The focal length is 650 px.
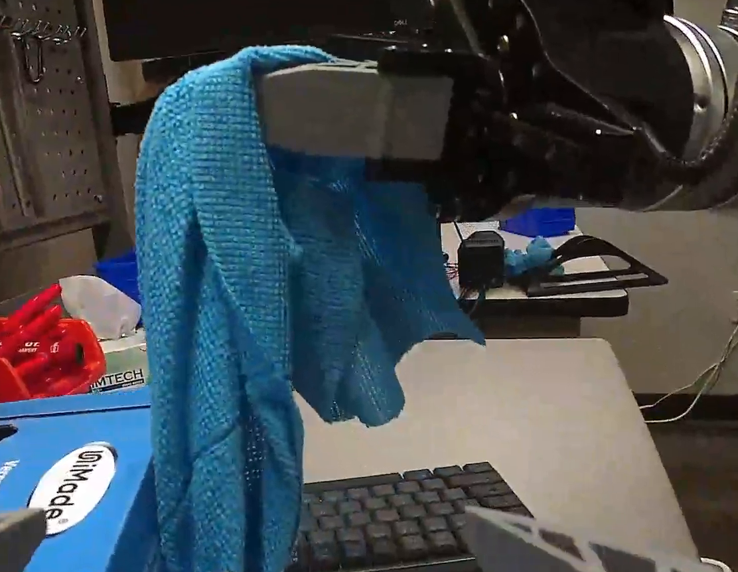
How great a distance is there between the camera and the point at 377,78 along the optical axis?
7.47 inches

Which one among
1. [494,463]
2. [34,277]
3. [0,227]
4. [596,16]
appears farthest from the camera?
[34,277]

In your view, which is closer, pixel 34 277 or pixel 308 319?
pixel 308 319

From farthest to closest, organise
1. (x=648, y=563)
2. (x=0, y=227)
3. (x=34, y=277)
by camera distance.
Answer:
1. (x=34, y=277)
2. (x=0, y=227)
3. (x=648, y=563)

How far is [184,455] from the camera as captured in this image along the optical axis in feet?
0.609

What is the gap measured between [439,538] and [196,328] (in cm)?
28.2

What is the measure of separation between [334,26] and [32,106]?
0.354 metres

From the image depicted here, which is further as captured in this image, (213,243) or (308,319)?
(308,319)

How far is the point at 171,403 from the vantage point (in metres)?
0.184

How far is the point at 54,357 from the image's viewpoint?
0.469 metres

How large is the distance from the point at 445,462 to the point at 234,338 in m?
0.406

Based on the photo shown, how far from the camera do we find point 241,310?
0.188 m

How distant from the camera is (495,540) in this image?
0.103 m

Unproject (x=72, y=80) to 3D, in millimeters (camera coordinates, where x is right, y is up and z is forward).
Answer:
(-369, 269, 777)

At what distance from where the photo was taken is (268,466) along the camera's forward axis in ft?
0.644

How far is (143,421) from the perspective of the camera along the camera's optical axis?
22.6 centimetres

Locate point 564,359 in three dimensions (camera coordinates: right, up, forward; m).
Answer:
(0.234, -0.086, 0.790)

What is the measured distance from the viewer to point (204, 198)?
183mm

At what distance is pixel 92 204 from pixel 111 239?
0.072m

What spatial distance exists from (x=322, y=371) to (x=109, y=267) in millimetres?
614

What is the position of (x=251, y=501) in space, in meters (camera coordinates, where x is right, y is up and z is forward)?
(-0.035, -0.068, 0.196)

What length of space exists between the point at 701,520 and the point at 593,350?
1485 millimetres

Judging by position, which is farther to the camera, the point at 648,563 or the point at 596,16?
the point at 596,16
